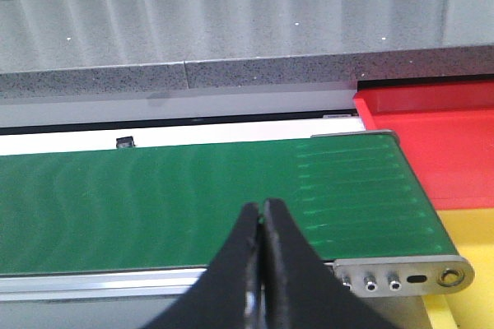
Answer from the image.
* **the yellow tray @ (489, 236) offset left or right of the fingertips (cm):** right 18.0
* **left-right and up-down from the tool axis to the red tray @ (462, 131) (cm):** right 23.9, down 11.3
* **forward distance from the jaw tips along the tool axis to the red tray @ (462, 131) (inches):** 14.3
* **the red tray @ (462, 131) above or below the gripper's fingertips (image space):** above
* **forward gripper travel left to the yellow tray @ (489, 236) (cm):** 18.0
